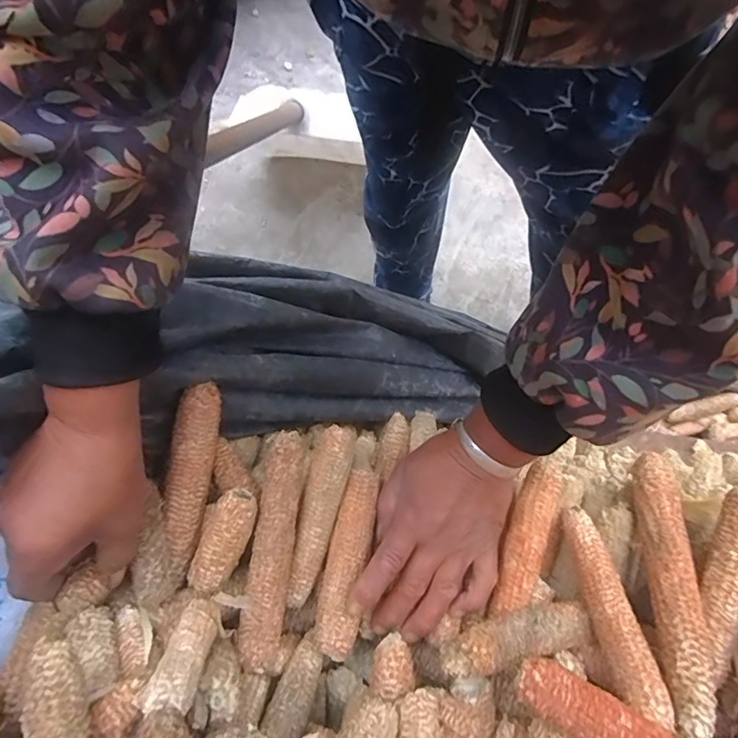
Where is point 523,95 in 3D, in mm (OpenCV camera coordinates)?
(159, -282, 521)

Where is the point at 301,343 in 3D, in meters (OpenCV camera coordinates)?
(-0.059, -0.022, 0.444)

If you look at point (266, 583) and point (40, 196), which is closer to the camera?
point (40, 196)

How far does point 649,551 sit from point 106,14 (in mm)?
449

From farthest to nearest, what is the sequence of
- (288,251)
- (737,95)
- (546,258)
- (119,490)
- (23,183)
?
(288,251) > (546,258) > (119,490) > (23,183) > (737,95)

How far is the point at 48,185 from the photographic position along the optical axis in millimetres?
257

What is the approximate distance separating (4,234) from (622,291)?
1.106 feet

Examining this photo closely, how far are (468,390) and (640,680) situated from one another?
324mm

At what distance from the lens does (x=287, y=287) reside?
1.553 ft

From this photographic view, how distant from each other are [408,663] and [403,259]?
65.9 cm

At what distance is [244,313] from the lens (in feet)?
1.315

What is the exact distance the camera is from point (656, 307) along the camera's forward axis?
25.8 centimetres

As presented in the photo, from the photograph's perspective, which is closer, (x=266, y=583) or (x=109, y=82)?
(x=109, y=82)

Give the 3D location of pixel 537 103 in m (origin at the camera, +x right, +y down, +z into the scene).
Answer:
(0.174, -0.274, 0.522)

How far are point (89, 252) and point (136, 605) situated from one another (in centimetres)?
24.0

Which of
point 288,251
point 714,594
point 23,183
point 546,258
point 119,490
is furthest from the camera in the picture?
point 288,251

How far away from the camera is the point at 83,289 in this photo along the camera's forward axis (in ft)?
0.844

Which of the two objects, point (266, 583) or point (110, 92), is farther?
point (266, 583)

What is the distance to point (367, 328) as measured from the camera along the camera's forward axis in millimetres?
501

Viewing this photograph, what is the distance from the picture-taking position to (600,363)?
280 mm

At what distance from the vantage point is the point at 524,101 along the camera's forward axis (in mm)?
525

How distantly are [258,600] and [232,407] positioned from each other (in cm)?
14.8

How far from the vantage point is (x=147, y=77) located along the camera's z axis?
0.885 feet
